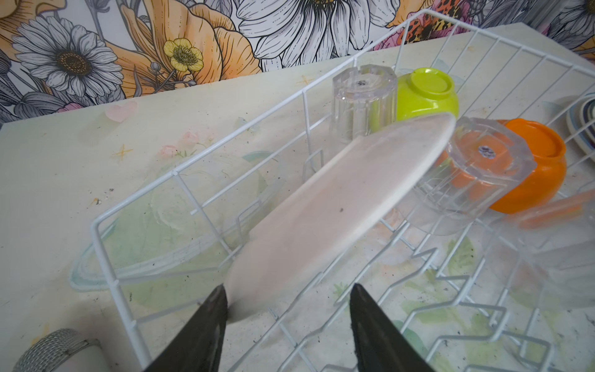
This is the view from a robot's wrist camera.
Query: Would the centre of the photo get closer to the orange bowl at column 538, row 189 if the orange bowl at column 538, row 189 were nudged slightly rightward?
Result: no
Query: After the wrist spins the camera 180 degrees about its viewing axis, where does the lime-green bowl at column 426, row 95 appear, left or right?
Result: left
